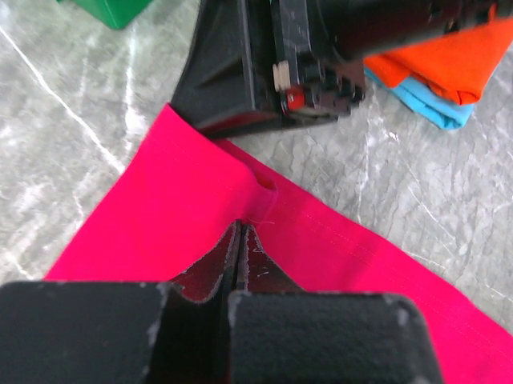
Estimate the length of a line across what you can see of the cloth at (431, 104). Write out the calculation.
Physical size ≈ 5.8 cm
Endpoints: (393, 87), (467, 120)
Apparent size = √((467 − 393)² + (120 − 87)²) = 81 px
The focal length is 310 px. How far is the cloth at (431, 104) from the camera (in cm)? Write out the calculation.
Distance = focal length × physical size ÷ apparent size = 310 × 5.8 ÷ 81 = 22.2 cm
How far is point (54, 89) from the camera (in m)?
0.20
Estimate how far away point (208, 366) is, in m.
0.06
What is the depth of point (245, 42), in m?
0.12
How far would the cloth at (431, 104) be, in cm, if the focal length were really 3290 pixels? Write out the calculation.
Distance = focal length × physical size ÷ apparent size = 3290 × 5.8 ÷ 81 = 235.6 cm
